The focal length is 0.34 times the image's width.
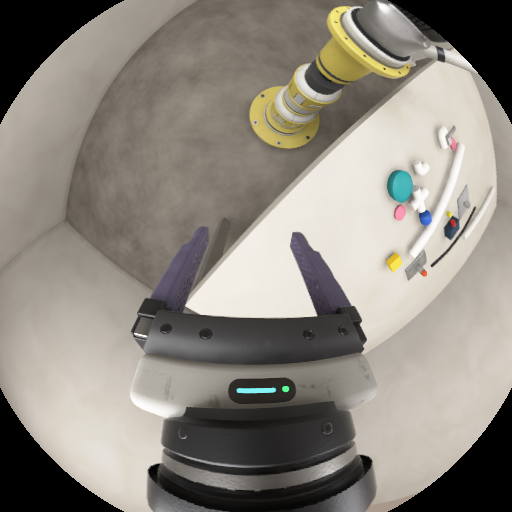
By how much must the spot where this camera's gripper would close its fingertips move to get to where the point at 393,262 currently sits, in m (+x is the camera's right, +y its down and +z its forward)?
(0.465, 0.041, 0.286)

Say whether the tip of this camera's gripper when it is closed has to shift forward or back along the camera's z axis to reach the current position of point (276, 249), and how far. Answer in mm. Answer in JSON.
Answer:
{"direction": "forward", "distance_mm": 290}

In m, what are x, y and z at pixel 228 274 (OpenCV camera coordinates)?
(-0.079, 0.053, 0.494)

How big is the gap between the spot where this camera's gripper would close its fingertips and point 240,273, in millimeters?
336

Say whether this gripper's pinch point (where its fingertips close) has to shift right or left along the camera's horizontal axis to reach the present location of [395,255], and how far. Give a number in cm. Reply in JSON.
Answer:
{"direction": "right", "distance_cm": 48.0}

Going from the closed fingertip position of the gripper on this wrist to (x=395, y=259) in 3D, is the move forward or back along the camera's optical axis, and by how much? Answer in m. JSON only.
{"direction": "forward", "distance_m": 0.284}

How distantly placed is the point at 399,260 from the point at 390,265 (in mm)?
43

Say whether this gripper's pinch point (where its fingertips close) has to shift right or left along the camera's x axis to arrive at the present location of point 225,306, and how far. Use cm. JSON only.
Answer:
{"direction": "left", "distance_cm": 9.8}

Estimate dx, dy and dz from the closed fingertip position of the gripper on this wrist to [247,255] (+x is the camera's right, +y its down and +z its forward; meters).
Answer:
(-0.017, 0.018, 0.296)

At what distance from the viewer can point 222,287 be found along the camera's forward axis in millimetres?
520

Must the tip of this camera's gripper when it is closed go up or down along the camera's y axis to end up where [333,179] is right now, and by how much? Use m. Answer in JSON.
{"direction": "up", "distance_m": 0.165}

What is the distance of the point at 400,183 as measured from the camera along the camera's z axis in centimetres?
32.1

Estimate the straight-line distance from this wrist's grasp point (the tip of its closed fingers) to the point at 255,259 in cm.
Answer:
30.5

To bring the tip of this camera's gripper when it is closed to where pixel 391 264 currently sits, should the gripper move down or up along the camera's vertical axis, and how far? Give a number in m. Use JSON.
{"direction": "down", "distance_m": 0.047}

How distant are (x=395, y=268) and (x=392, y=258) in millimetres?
42

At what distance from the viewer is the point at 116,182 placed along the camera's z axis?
3.029 feet

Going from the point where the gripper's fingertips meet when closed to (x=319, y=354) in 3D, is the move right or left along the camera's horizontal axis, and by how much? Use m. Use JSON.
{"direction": "right", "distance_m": 0.027}

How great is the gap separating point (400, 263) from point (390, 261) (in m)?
0.05

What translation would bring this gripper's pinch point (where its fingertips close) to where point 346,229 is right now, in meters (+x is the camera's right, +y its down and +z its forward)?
(0.255, -0.054, 0.264)

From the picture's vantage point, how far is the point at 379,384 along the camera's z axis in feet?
3.60
